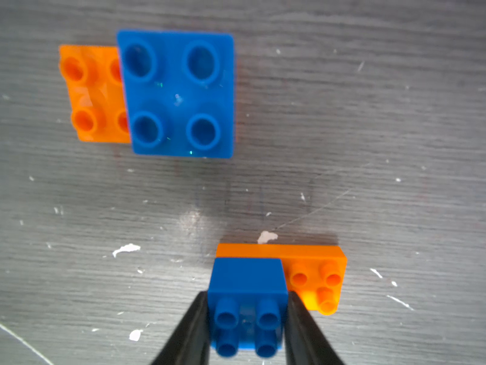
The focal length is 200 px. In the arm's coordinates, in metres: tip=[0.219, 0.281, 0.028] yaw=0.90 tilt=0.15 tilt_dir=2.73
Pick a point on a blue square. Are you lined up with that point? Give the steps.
Blue square: at (175, 66)
Going straight down, the gripper lands at: (256, 300)
Gap right in the picture ≈ -0.021 m
Gap up in the picture ≈ 0.088 m
Picture right, in the arm's axes = (cos(yaw), sin(yaw)) = (cos(0.90), sin(0.90)) = (0.622, 0.783)
Picture up, in the arm's axes = (-sin(yaw), cos(yaw)) = (-0.783, 0.622)
Move = gap right × picture right + gap up × picture up = -0.021 × (0.622, 0.783) + 0.088 × (-0.783, 0.622) = (-0.082, 0.038) m
New position = tip + move = (0.219, 0.281) + (-0.082, 0.038) = (0.137, 0.319) m
Distance to move = √((-0.082)² + 0.038²) = 0.090 m
Lined up (within 0.02 m)? 0.090 ≥ 0.02, so no
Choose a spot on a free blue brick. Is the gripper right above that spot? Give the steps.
Free blue brick: at (248, 292)
Going straight down, the gripper lands at: (256, 300)
Gap right in the picture ≈ -0.004 m
Gap up in the picture ≈ 0.013 m
Picture right, in the arm's axes = (cos(yaw), sin(yaw)) = (cos(0.90), sin(0.90)) = (0.622, 0.783)
Picture up, in the arm's axes = (-sin(yaw), cos(yaw)) = (-0.783, 0.622)
Move = gap right × picture right + gap up × picture up = -0.004 × (0.622, 0.783) + 0.013 × (-0.783, 0.622) = (-0.013, 0.005) m
New position = tip + move = (0.219, 0.281) + (-0.013, 0.005) = (0.206, 0.286) m
Distance to move = √((-0.013)² + 0.005²) = 0.014 m
Lined up (within 0.02 m)? 0.014 < 0.02, so yes
